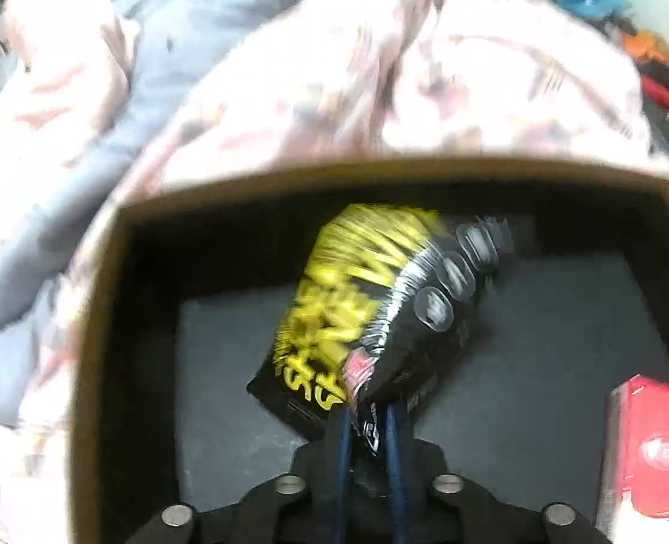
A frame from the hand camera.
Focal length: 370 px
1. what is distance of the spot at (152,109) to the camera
About 248 mm from the camera.
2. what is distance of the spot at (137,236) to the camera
About 155 mm from the camera.
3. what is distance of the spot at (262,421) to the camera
About 159 mm from the camera.
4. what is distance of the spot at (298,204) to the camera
About 159 mm from the camera.
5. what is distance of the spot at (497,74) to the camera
About 270 mm from the camera.
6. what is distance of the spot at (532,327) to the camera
About 178 mm from the camera.
